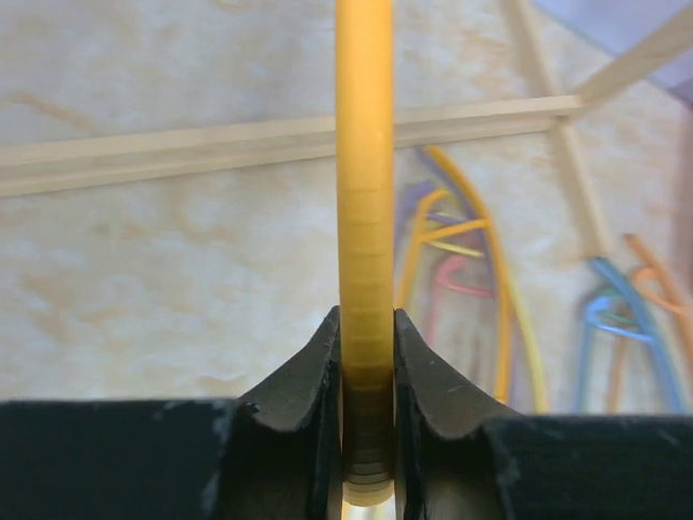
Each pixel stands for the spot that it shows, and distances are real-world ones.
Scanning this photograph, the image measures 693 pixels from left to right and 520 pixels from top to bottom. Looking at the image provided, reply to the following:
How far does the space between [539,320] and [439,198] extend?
0.445ft

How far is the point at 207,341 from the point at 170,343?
0.89 inches

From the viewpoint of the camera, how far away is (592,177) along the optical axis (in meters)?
0.45

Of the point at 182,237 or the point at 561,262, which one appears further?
the point at 561,262

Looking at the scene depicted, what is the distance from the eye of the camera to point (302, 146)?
33.9 centimetres

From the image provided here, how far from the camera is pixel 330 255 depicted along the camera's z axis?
0.35 m

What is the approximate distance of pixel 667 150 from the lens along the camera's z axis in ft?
1.61

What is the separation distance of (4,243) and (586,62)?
538 mm

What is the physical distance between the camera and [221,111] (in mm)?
350

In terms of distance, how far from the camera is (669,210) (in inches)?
18.49

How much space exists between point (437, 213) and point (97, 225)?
0.794 feet

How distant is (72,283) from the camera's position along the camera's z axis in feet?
0.97

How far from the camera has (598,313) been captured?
16.03 inches

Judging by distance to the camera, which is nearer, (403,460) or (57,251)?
(403,460)

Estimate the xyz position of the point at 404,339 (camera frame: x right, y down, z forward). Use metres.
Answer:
(0.014, 0.019, 0.113)

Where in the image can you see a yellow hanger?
(364, 163)

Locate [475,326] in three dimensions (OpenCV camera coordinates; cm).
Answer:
(10.4, 5.4, 37.2)

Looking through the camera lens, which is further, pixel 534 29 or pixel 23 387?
pixel 534 29
